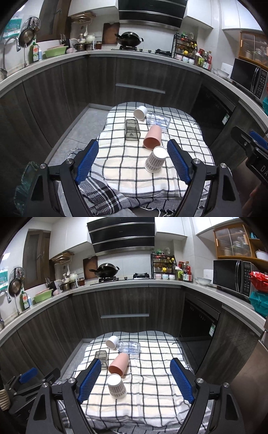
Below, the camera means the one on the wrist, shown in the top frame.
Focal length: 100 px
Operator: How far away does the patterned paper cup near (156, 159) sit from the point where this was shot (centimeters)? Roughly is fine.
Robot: It's roughly 30 cm from the lens.
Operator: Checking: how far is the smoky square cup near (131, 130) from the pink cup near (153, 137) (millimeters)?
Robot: Around 141 mm.
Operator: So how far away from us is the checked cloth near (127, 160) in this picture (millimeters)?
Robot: Somewhere near 370 mm.
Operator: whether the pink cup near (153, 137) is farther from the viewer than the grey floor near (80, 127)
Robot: No
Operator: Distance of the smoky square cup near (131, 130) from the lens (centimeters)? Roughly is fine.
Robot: The depth is 51 cm.
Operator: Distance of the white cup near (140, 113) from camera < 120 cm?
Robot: Yes
